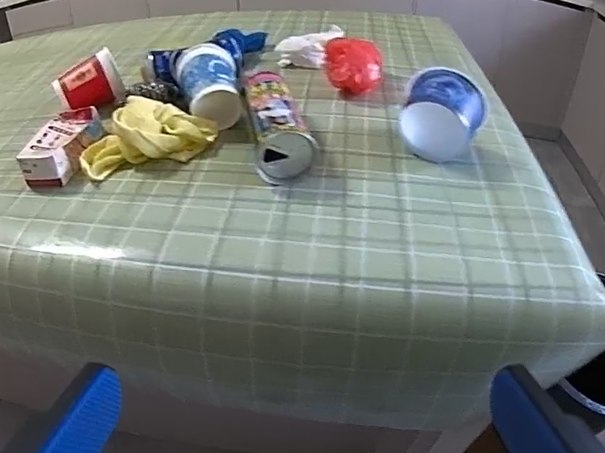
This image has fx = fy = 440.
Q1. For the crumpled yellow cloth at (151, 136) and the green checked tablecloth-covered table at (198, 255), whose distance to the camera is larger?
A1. I think the crumpled yellow cloth.

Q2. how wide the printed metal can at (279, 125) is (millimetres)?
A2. Just about 41 mm.

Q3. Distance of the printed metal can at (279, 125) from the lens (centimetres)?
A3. Close to 34.7 cm.

